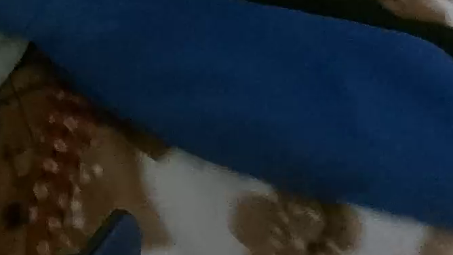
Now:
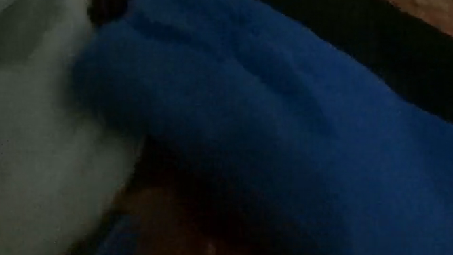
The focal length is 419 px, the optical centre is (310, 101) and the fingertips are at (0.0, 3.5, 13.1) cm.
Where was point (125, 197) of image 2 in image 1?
[15, 73]
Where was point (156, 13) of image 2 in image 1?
out of view
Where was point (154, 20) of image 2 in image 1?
out of view
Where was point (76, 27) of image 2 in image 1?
out of view
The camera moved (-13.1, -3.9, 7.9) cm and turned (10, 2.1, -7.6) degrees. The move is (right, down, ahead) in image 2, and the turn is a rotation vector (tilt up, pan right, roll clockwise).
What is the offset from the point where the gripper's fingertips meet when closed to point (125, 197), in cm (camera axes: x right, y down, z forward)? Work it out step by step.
In image 1: (15, 73)
Lens distortion: too large to triangulate
Estimated depth ≈ 13.7 cm
Right of the camera ≈ -6.7 cm
Down from the camera ≈ 3.4 cm
Offset = (right, down, depth) − fingertips = (-6.7, 3.4, 13.7) − (0.0, 3.5, 13.1) = (-6.7, -0.1, 0.6) cm
Would closing now pinch that exact spot? no
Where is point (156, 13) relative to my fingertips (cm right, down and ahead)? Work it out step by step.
In image 1: out of view, so can't triangulate
Estimated depth ≈ 15.6 cm
Right of the camera ≈ -6.1 cm
Down from the camera ≈ -3.5 cm
Offset = (right, down, depth) − fingertips = (-6.1, -3.5, 15.6) − (0.0, 3.5, 13.1) = (-6.1, -7.0, 2.5) cm
Would closing now pinch that exact spot? no
